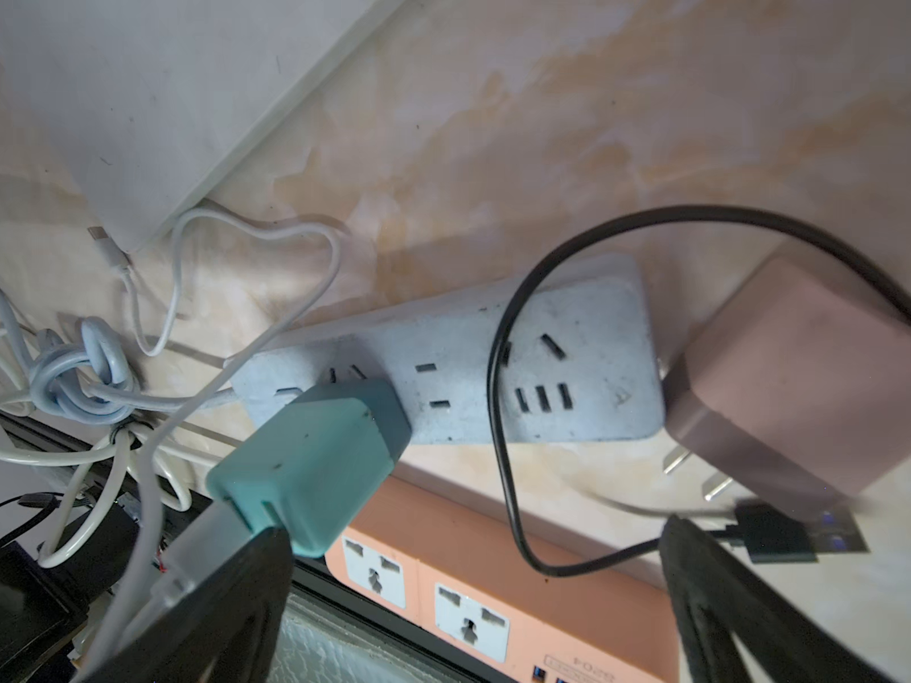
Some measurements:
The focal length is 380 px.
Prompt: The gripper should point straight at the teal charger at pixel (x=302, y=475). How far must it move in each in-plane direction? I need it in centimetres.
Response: 4.6 left and 1.2 up

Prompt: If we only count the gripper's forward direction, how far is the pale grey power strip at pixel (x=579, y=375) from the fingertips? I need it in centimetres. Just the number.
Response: 2.6

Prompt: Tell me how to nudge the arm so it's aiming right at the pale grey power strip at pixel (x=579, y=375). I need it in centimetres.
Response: 2.7 right and 3.2 up

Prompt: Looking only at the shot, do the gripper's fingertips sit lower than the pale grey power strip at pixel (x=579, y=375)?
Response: yes

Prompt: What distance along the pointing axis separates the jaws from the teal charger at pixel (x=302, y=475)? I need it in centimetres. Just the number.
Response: 1.1

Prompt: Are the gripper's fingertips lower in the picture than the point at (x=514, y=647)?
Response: no

